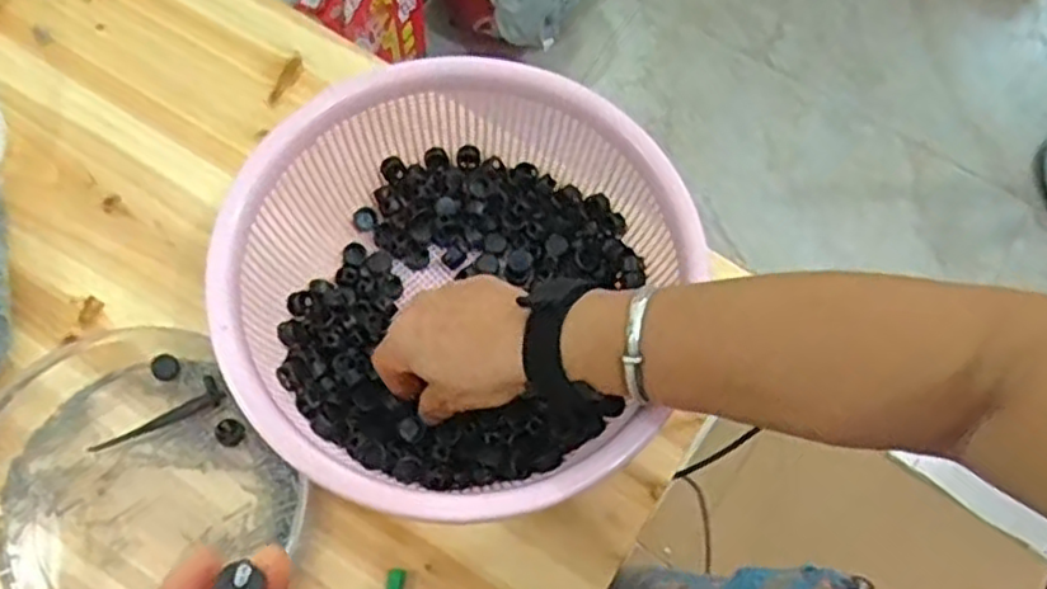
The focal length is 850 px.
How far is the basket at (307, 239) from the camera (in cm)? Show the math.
Edges: (205, 276), (709, 276)
Real span ≈ 31.0 cm
Span in pixels = 709 − 205 = 504 px
Distance = focal length × real span / span in pixels = 850 × 31.0 / 504 = 52.3 cm
